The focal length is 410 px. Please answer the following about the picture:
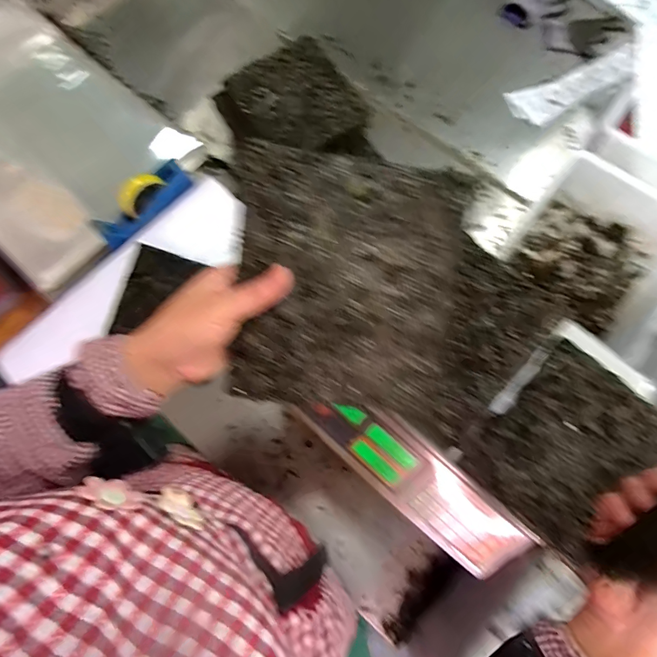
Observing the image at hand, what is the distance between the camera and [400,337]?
13.78 inches

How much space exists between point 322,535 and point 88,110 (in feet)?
3.678

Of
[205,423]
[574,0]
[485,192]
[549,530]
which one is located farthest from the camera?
[574,0]

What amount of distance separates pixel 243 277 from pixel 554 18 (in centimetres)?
111.7

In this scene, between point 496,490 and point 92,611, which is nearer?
point 92,611

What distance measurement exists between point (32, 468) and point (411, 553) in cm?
56.1

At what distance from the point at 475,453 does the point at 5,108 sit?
1.211m

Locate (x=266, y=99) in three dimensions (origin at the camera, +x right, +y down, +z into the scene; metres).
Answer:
(-0.105, -0.388, 0.705)

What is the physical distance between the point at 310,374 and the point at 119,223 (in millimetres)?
608

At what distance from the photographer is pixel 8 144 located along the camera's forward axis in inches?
40.95

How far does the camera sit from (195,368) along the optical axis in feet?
1.097

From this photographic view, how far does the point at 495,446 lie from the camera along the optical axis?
447mm

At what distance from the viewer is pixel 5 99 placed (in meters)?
0.930

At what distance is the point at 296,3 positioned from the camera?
1.485 metres

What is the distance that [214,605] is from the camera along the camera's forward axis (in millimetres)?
251

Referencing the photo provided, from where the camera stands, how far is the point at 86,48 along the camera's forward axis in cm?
103.3

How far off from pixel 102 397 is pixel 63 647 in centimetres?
16.1

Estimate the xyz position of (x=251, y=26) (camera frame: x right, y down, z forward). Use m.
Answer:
(-0.259, -1.017, 1.405)

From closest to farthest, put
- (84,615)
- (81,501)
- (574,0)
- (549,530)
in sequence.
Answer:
(84,615) → (81,501) → (549,530) → (574,0)

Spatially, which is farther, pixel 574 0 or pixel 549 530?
pixel 574 0

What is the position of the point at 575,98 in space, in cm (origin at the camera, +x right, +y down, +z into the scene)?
(53.2, -49.5, 88.9)

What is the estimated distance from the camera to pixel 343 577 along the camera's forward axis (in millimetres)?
658

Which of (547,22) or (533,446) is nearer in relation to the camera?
(533,446)
